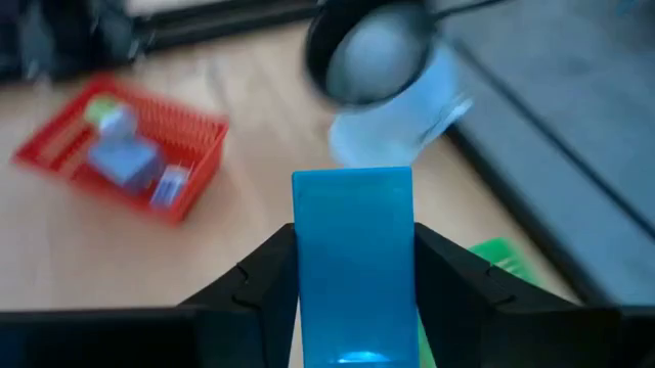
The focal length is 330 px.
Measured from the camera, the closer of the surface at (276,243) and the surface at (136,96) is the surface at (276,243).
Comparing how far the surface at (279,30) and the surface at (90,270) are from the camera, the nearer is the surface at (90,270).
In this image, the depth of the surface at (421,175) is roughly 0.382 m.
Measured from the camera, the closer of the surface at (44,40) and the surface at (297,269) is the surface at (297,269).
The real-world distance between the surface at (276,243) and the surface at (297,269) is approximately 0.010 m.
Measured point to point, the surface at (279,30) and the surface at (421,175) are 0.304 m apart.
